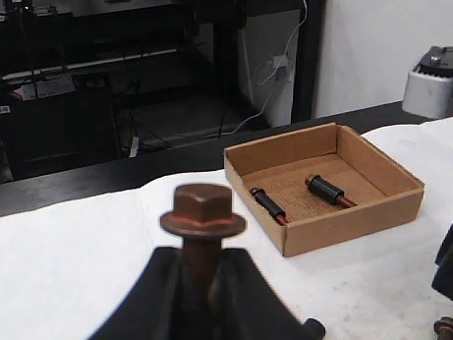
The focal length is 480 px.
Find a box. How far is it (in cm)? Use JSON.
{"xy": [275, 164], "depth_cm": 59.9}
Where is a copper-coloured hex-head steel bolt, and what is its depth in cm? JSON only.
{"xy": [448, 328], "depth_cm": 37.5}
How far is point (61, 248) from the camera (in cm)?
49.7
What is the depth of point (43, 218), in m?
0.54
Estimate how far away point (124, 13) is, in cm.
128.8
